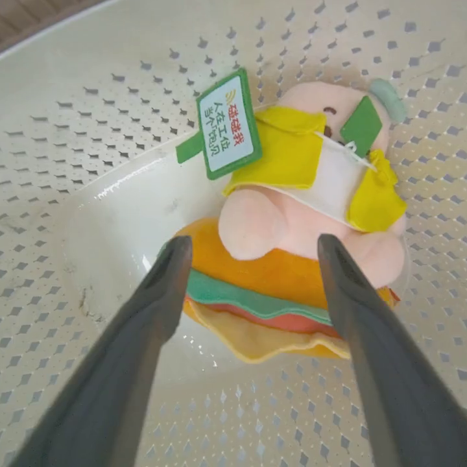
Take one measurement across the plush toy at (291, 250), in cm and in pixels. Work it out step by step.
Actual span: about 14.7 cm
Edge pixels: (290, 89), (293, 351)
Apparent span = sqrt((293 - 290)^2 + (351 - 89)^2) = 262 px
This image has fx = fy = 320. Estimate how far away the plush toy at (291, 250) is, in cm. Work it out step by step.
Distance = focal length * actual span / apparent span = 320 * 14.7 / 262 = 18.0 cm
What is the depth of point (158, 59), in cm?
12.9
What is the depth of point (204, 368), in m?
0.27
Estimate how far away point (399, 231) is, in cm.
20.2
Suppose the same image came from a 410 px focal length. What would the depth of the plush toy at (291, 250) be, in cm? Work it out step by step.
Distance = focal length * actual span / apparent span = 410 * 14.7 / 262 = 23.0 cm
